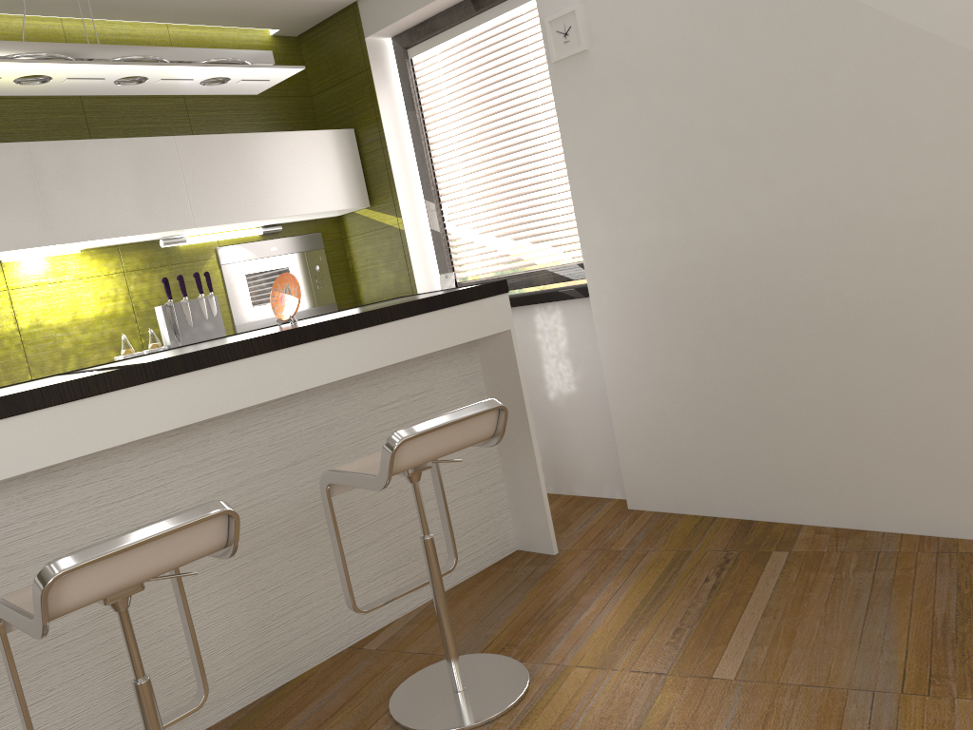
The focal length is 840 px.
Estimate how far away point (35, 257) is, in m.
3.800
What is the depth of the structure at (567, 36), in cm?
344.3
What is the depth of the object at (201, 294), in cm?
417.0
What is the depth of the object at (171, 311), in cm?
406.0
